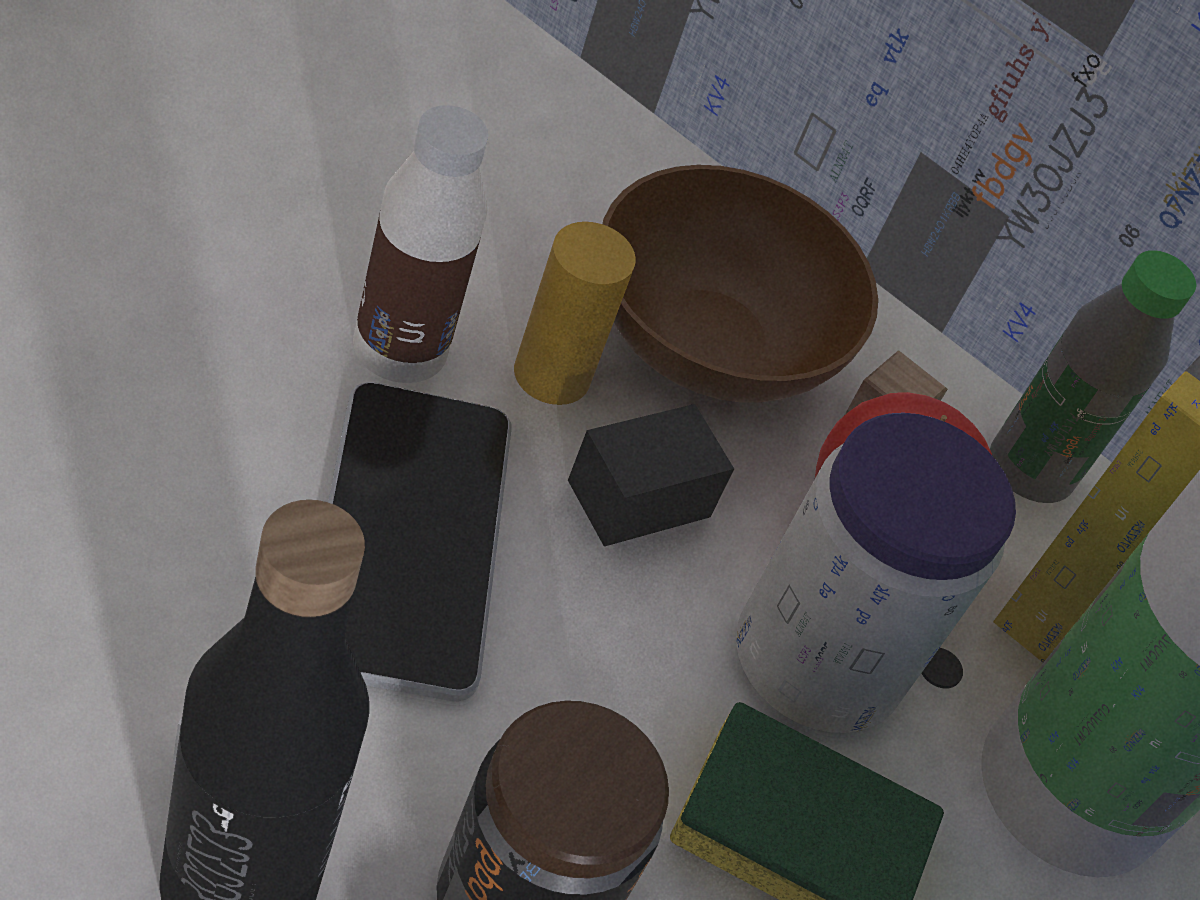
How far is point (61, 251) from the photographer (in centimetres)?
89.0

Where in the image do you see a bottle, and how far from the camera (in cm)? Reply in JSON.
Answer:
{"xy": [1093, 379], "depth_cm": 87.5}

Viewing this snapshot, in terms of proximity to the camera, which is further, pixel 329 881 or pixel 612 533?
pixel 612 533

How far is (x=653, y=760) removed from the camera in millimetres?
676

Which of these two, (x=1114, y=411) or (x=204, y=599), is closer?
(x=204, y=599)

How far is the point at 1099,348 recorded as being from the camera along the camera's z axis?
86.7cm

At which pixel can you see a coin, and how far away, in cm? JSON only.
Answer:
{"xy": [943, 670], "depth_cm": 86.2}

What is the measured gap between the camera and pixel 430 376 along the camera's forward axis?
896 mm

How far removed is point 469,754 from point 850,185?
2.264 ft

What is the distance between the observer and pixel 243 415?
85.7 centimetres

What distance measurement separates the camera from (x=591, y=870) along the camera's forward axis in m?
0.65

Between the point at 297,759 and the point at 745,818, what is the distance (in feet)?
0.77

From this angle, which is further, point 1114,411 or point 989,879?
point 1114,411

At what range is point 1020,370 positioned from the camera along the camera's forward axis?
1333mm

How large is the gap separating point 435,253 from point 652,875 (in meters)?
0.28

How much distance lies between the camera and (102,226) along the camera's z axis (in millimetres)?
906

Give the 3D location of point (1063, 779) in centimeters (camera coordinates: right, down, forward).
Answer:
(19.2, 13.7, 77.9)

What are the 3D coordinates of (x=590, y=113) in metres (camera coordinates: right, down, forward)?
(-0.005, -0.187, 1.042)

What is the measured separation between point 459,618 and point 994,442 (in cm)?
30.8
